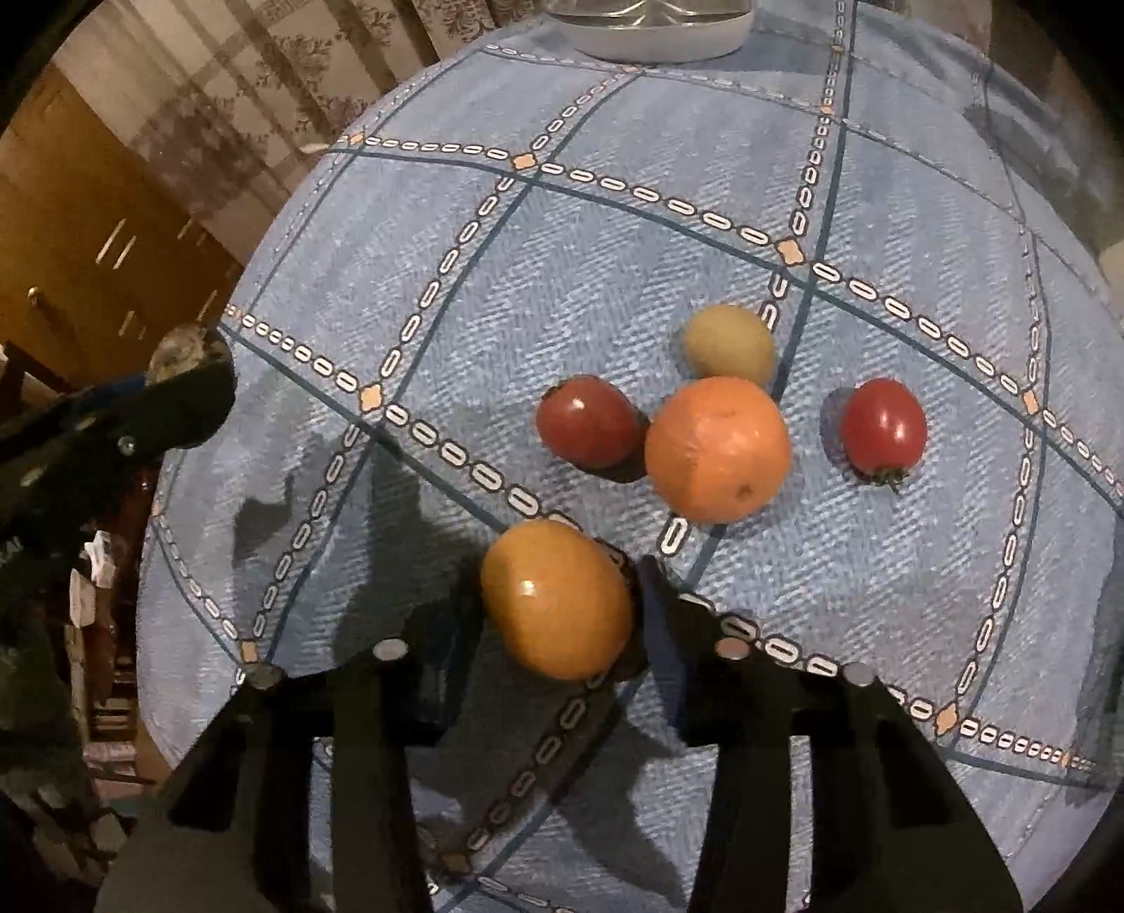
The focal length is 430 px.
- To grasp the red tomato, what opening width is needed? No need to be exact.
- 0.03 m
- Can I get the width of the orange persimmon? No need to be exact.
- 0.04 m
- how far between the red tomato seen at [589, 421] and the yellow-green fruit seen at [731, 343]
No need to be exact.
- 0.05 m
- What distance separates the red tomato from the camera? No need to be exact.
- 0.12 m
